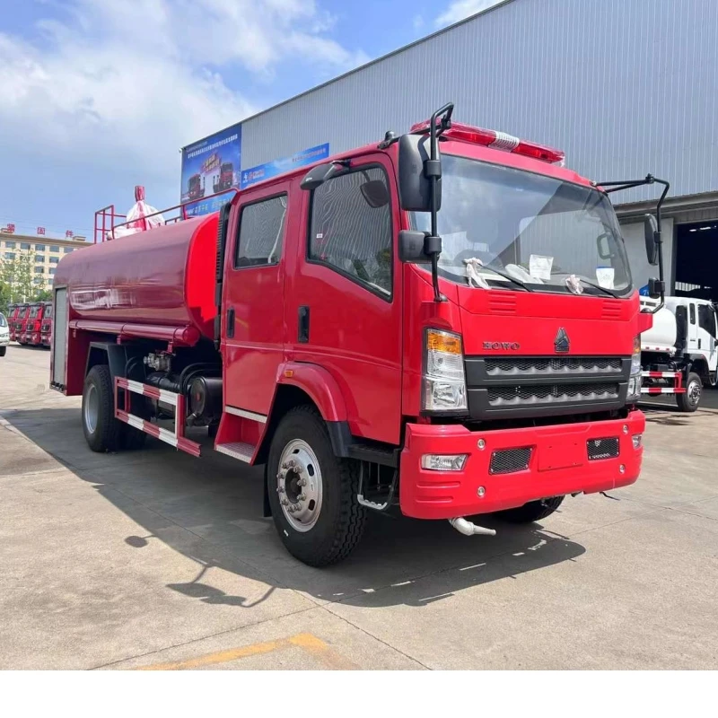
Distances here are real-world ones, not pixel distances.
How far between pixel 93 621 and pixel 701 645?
3134mm

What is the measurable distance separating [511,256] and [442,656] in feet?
7.40

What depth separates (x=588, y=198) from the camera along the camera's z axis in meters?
4.78

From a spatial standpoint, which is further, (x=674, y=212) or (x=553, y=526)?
(x=674, y=212)

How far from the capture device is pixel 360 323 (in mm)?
4098

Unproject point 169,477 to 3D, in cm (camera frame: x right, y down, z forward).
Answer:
(-193, 120, 694)

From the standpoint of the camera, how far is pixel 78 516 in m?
5.45

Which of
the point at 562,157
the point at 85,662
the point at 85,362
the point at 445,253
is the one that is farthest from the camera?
the point at 85,362

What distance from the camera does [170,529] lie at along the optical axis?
17.0 feet

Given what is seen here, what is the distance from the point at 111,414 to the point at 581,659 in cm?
609

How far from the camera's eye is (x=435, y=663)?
3.20 metres

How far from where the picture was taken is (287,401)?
15.8 ft

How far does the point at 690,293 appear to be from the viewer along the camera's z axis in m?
33.2

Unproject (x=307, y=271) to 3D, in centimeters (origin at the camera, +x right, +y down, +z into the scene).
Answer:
(-34, -58, 457)

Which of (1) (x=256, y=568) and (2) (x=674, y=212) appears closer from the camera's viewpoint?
(1) (x=256, y=568)

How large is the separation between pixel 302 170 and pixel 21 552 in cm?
324

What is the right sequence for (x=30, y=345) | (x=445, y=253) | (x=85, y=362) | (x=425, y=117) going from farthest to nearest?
(x=30, y=345) > (x=425, y=117) > (x=85, y=362) > (x=445, y=253)

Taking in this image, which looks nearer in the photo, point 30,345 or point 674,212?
point 674,212

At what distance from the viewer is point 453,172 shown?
399cm

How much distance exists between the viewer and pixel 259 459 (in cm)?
503

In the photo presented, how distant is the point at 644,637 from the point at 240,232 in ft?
13.1

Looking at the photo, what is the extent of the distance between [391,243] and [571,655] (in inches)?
92.1

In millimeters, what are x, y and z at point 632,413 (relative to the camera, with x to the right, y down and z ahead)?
(1864, 370, 4668)
